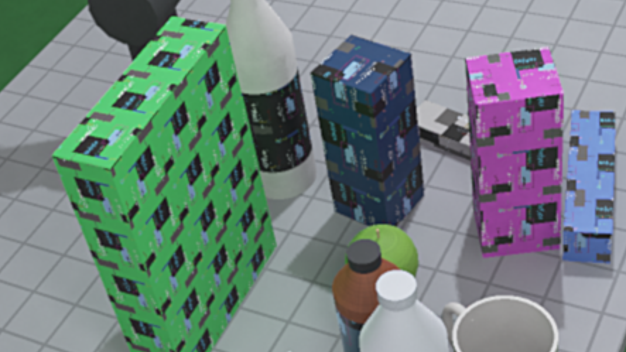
From where the picture was taken, the bottle seen at (267, 78) is about 1120 mm away.
From where the picture was taken, the box seen at (589, 187) is about 1117 mm away.
From where the picture was taken, point (142, 60) is about 964 mm away.
From where the picture was taken, point (513, 23) is about 1413 mm away.
From where the picture was taken, point (279, 200) is about 1232 mm away.
